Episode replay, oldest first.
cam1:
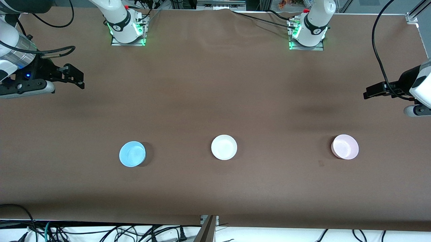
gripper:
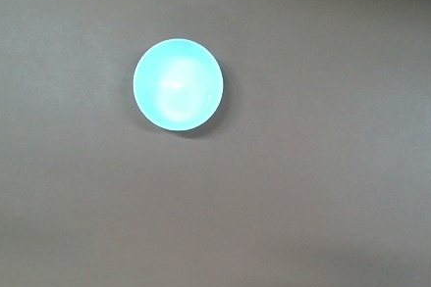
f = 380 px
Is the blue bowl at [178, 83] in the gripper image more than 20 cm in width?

no

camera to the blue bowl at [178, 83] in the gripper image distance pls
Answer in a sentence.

The scene depth at the blue bowl at [178, 83] in the gripper image is 53.1 cm.

